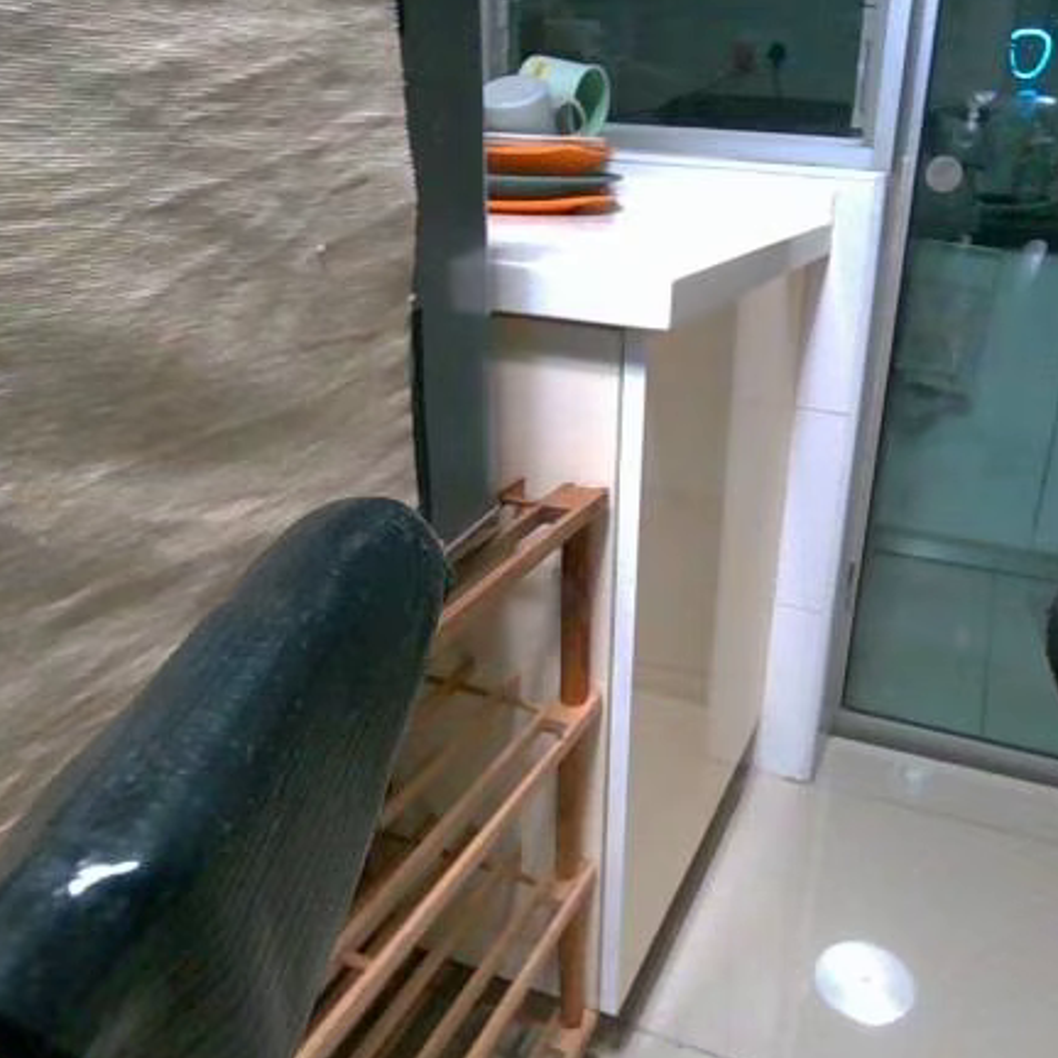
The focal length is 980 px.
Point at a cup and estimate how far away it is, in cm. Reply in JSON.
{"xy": [571, 82], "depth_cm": 100.8}
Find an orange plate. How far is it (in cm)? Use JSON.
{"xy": [593, 204], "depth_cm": 103.3}
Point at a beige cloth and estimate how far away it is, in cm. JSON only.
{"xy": [153, 170], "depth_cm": 32.5}
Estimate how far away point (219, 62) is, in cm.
34.3
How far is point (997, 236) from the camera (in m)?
1.14
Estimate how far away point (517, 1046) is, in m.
0.86
